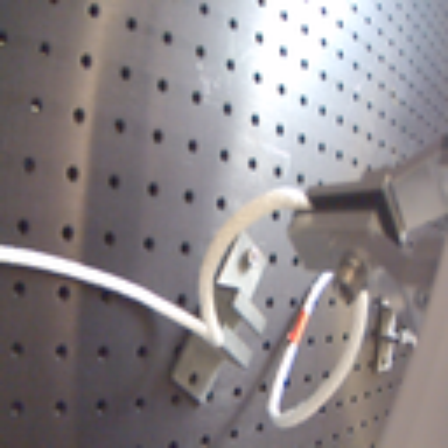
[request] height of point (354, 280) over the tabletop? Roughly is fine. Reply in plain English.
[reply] Measured up from the tabletop, point (354, 280) is at 14 centimetres.
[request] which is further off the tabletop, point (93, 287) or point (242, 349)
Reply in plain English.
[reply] Of point (93, 287) and point (242, 349), point (242, 349) is higher.
